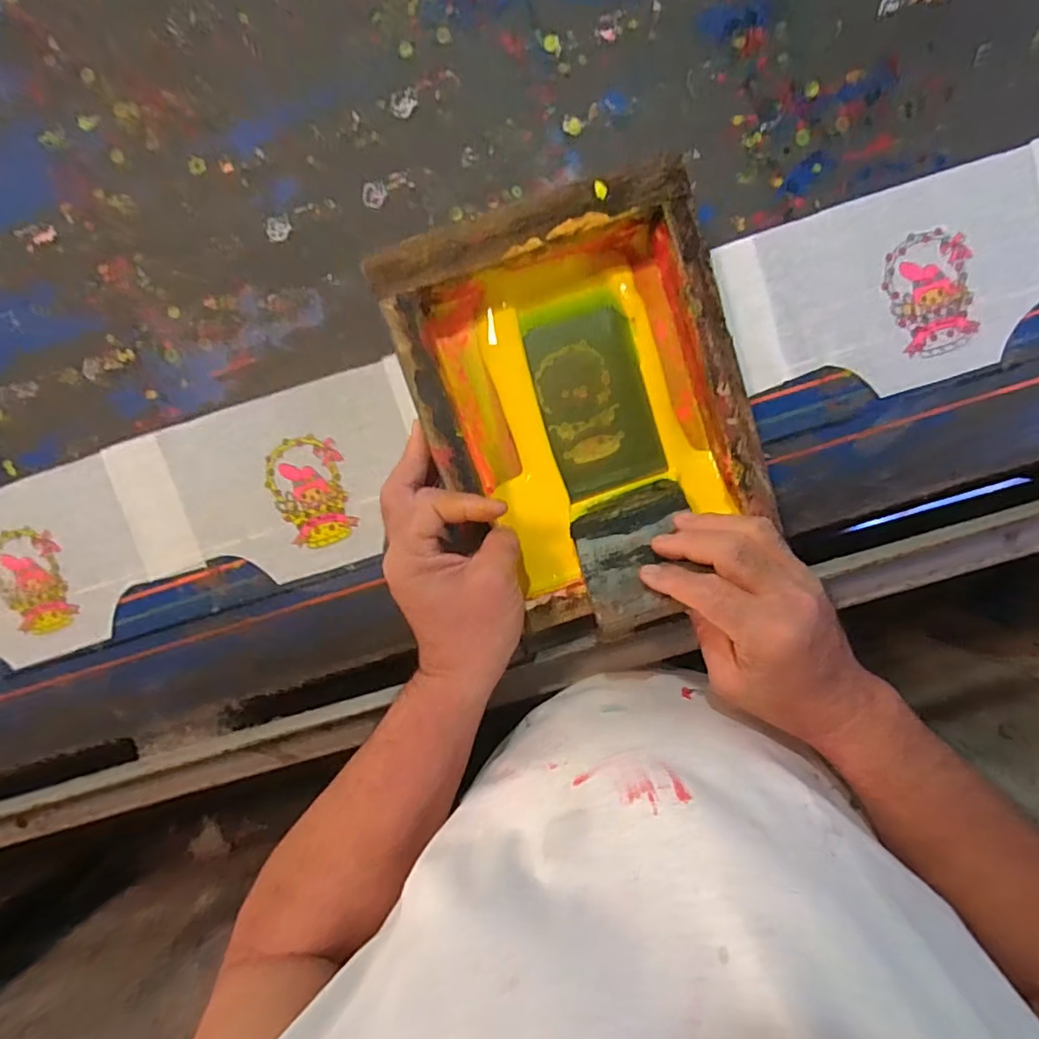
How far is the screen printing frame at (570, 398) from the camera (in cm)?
41.0
